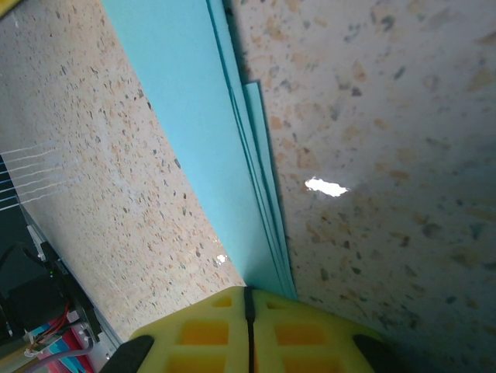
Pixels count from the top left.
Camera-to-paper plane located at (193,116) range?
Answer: Around 80 millimeters.
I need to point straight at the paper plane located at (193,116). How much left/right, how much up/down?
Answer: Left 16 millimeters, up 54 millimeters.
